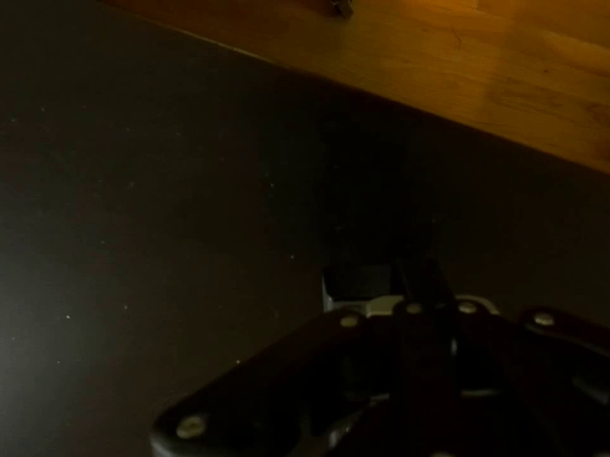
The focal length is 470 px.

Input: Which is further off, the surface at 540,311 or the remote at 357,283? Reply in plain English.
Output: The farther one is the remote at 357,283.
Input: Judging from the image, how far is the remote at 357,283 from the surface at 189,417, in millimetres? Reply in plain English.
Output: The distance is about 105 millimetres.
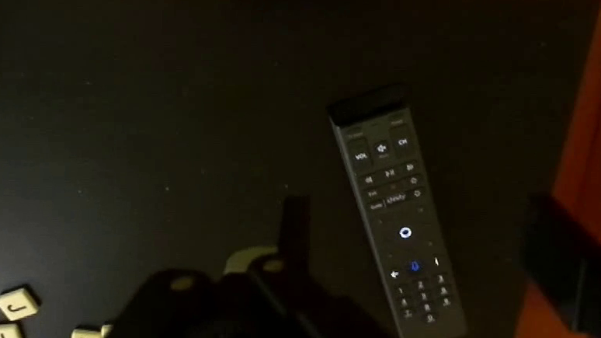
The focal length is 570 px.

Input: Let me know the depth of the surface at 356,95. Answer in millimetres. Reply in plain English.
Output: The depth is 332 millimetres.
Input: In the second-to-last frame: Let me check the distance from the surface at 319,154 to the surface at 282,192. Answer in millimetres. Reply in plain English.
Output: About 21 millimetres apart.
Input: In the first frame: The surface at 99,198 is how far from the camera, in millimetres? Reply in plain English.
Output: 187 millimetres, roughly.
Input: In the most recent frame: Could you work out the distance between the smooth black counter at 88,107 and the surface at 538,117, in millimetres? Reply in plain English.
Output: Around 266 millimetres, point to point.
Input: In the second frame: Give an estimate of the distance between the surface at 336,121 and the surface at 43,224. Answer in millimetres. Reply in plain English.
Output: Roughly 191 millimetres.
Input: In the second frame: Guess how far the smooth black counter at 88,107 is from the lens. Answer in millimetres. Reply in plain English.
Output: 324 millimetres, roughly.
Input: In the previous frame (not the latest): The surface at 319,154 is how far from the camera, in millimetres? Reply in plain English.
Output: About 178 millimetres.
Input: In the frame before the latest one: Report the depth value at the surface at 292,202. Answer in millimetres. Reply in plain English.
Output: Depth: 184 millimetres.
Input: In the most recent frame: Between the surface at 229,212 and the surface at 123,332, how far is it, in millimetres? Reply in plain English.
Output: My estimate is 264 millimetres.
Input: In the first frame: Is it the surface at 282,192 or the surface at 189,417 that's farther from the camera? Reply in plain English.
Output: Probably the surface at 282,192.
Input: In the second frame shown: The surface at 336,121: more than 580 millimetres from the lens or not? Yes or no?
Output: no
